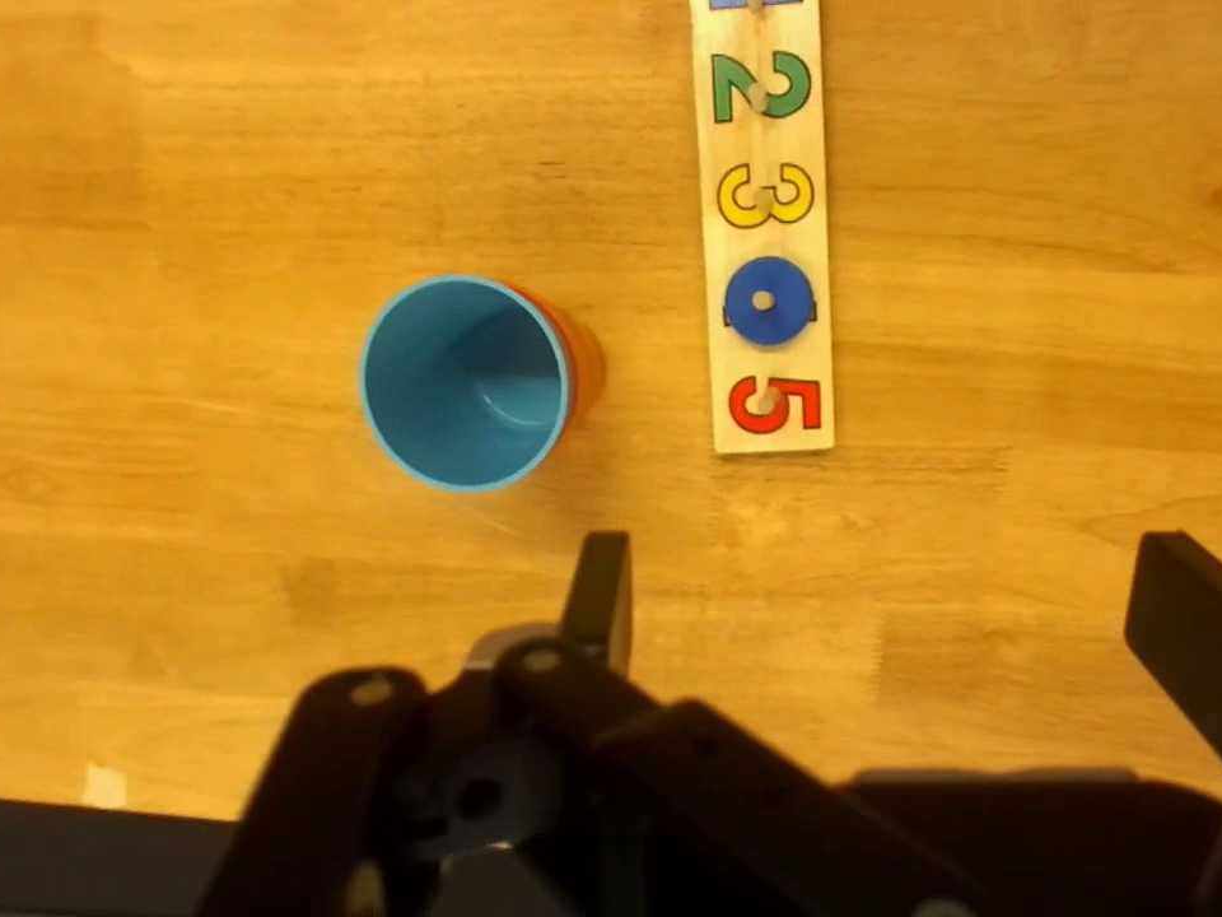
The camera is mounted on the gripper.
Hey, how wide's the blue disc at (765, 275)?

3.8 centimeters

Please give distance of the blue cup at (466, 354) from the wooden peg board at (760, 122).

16.4 centimeters

